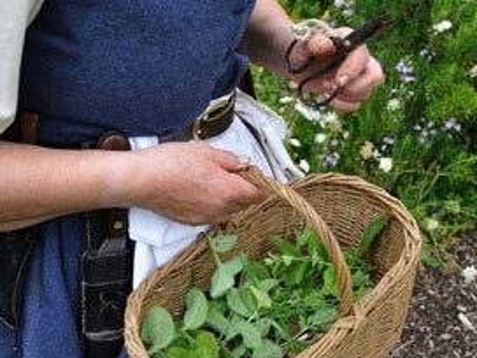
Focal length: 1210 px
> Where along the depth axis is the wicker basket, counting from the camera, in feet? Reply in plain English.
The camera sees the wicker basket at a depth of 3.6 ft.
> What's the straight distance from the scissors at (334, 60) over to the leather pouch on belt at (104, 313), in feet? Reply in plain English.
Straight-line distance, the scissors at (334, 60) to the leather pouch on belt at (104, 313): 1.2 ft.
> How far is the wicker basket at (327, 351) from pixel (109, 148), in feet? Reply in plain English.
The Euclidean distance from the wicker basket at (327, 351) to pixel (109, 148) measures 0.9 ft.
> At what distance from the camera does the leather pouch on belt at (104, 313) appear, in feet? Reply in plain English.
Looking through the camera, the leather pouch on belt at (104, 313) is about 4.0 ft away.
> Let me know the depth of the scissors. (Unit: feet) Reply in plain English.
The camera's distance to the scissors comes out to 4.4 ft.
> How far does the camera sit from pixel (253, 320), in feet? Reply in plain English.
Pixel (253, 320) sits 4.0 ft from the camera.
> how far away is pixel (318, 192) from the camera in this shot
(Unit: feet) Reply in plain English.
Pixel (318, 192) is at a depth of 4.3 ft.
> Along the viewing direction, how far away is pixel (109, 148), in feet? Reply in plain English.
Pixel (109, 148) is at a depth of 3.8 ft.
